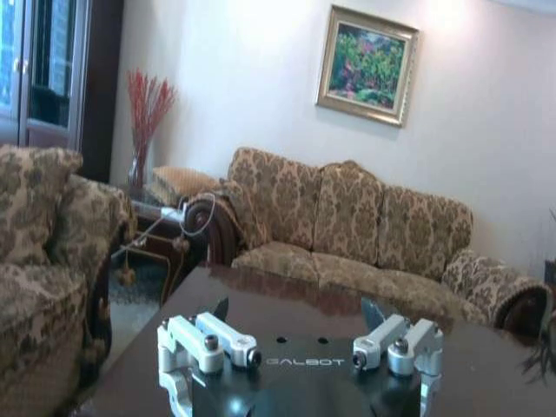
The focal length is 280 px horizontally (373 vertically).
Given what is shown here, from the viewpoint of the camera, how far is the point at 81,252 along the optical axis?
1152 mm

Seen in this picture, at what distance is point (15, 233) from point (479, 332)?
1955mm

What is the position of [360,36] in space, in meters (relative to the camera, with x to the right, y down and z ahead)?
(0.724, -1.181, 2.545)

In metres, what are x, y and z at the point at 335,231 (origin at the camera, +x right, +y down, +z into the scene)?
(0.453, 0.129, 2.336)

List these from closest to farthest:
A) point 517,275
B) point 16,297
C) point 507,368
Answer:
point 16,297 → point 507,368 → point 517,275

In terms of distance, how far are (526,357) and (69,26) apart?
3.25 meters

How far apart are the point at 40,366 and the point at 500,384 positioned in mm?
1497

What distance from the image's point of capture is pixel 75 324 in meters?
1.04

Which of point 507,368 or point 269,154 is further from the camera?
point 269,154

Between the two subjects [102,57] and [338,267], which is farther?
[102,57]

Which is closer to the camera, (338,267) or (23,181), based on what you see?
(23,181)

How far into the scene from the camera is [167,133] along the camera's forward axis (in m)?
2.65

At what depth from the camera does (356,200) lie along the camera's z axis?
7.786 feet

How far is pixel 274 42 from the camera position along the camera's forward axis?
2580mm

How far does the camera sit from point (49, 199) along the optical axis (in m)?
1.12

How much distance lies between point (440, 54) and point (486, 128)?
0.68 meters

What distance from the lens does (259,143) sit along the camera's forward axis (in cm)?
265.5

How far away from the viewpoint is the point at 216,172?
266.2 cm

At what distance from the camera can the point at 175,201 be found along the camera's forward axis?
2090 mm

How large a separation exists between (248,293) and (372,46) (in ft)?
7.19

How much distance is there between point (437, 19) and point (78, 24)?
3.00 m

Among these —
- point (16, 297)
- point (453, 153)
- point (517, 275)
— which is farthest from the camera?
point (453, 153)

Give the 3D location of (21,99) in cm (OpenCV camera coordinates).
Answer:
(-204.2, -65.4, 222.5)
